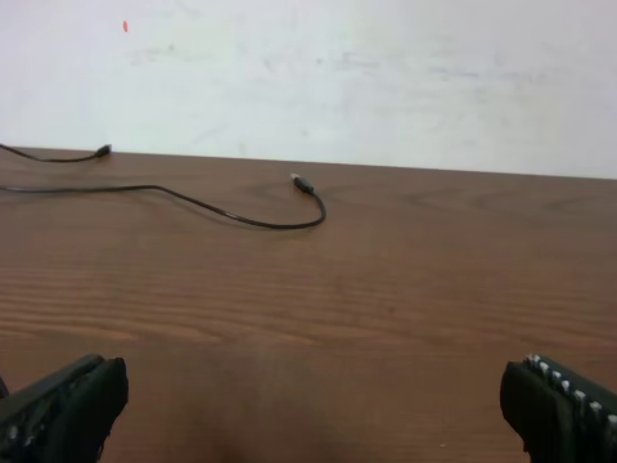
**Question:** Report the depth value at pixel (x=102, y=142). I need it in millimetres. Format: JSON
**Answer:** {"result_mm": 588}

**Question:** distance from pixel (x=485, y=136) to pixel (x=300, y=272)? I need it in millimetres. Format: JSON
**Answer:** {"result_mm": 374}

**Question:** Checking: how far is pixel (x=571, y=389) from my camera right now? I need it in millimetres. Format: JSON
**Answer:** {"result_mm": 76}

**Question:** How far apart, point to point, are pixel (x=571, y=389) and pixel (x=492, y=194)? I need it in millimetres. Format: JSON
**Answer:** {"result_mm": 533}

**Question:** Depth of pixel (x=485, y=136) minus depth of pixel (x=300, y=272)? I need it in millimetres. Format: JSON
**Answer:** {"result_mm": 200}

**Question:** distance pixel (x=102, y=142) and pixel (x=296, y=144)
I need it in millimetres. Format: JSON
**Answer:** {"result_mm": 272}

